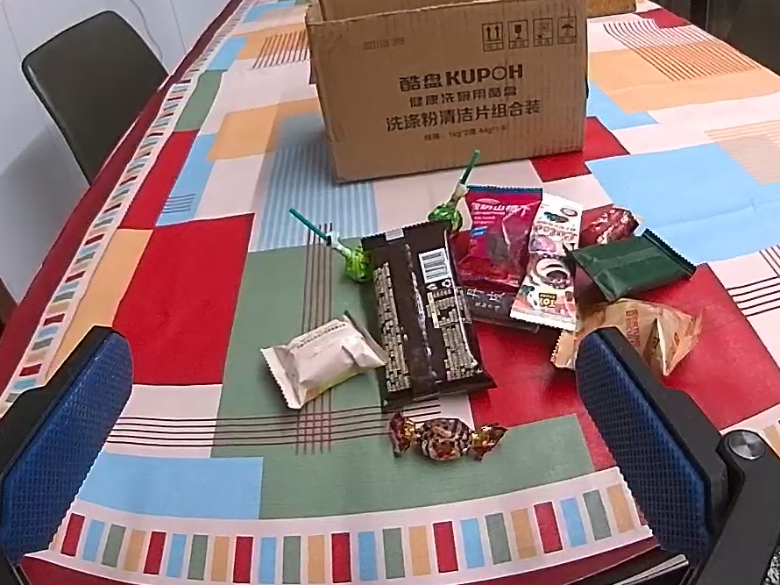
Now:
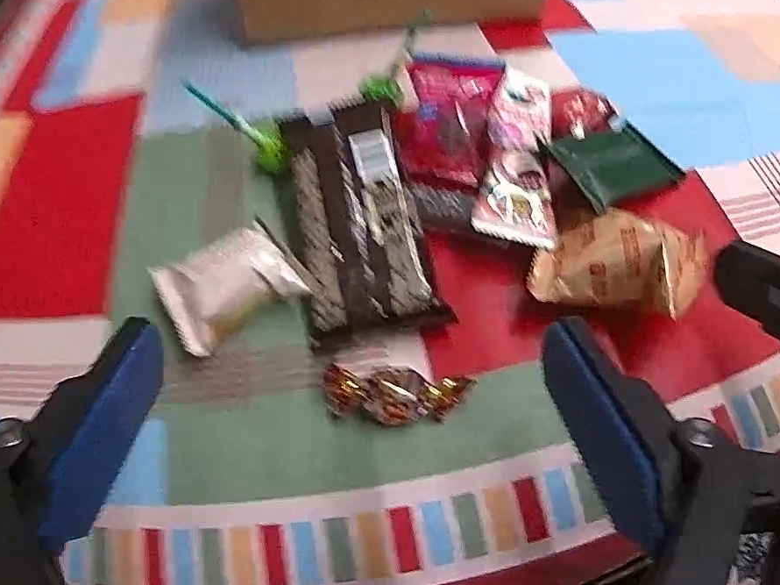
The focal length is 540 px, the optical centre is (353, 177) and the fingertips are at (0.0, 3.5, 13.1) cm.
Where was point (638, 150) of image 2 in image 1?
[654, 251]
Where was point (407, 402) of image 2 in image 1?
[453, 442]
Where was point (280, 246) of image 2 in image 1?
[363, 331]
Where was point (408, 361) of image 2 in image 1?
[456, 414]
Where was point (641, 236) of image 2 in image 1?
[643, 315]
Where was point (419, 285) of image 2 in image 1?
[467, 359]
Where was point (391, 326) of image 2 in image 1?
[444, 390]
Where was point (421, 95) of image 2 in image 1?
[475, 218]
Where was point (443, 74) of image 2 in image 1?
[492, 202]
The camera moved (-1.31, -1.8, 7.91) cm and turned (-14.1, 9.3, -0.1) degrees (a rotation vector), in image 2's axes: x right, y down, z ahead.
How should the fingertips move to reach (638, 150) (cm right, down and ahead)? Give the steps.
Same point in image 1: (654, 251)
Lens distortion: too large to triangulate
Depth by eye ~ 27.8 cm
Right of the camera ~ 16.3 cm
Down from the camera ~ -1.6 cm
From the fingertips = (right, down, depth) - fingertips = (16.3, -1.6, 27.8) - (0.0, 3.5, 13.1) = (16.3, -5.1, 14.7) cm
Between the fingers? no
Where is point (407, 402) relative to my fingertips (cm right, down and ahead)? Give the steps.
Same point in image 1: (453, 442)
Lens distortion: too large to triangulate
Depth by eye ~ 19.3 cm
Right of the camera ~ 2.0 cm
Down from the camera ~ 8.6 cm
From the fingertips = (right, down, depth) - fingertips = (2.0, 8.6, 19.3) - (0.0, 3.5, 13.1) = (2.0, 5.1, 6.2) cm
Between the fingers? no
